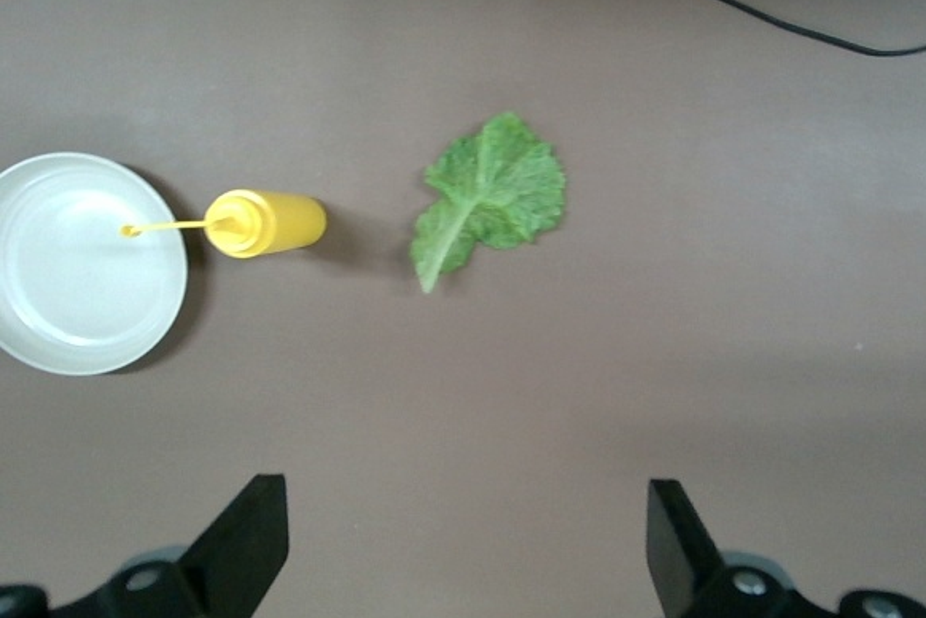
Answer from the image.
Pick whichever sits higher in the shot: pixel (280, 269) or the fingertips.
Pixel (280, 269).

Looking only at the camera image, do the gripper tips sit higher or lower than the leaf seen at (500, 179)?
Lower.

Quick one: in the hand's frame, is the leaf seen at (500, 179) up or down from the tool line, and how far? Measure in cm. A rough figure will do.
9 cm up.

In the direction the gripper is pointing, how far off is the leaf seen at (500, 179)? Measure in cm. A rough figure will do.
Approx. 40 cm.

